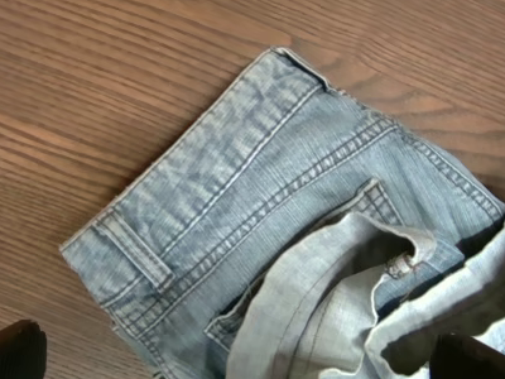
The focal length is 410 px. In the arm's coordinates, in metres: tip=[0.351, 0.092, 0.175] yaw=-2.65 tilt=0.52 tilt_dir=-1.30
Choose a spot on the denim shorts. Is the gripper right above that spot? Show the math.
Denim shorts: at (292, 159)
Going straight down, the gripper lands at: (209, 273)
Offset right in the picture ≈ 0.045 m
Offset up in the picture ≈ 0.062 m
Picture right, in the arm's axes = (cos(yaw), sin(yaw)) = (cos(-2.65), sin(-2.65)) = (-0.882, -0.472)
Picture up, in the arm's axes = (-sin(yaw), cos(yaw)) = (0.472, -0.882)
Move = offset right × picture right + offset up × picture up = 0.045 × (-0.882, -0.472) + 0.062 × (0.472, -0.882) = (-0.010, -0.076) m
Target = tip + move = (0.351, 0.092) + (-0.010, -0.076) = (0.341, 0.016) m
Distance to move = √((-0.010)² + (-0.076)²) = 0.077 m
Lined up (within 0.02 m)? 0.077 ≥ 0.02, so no
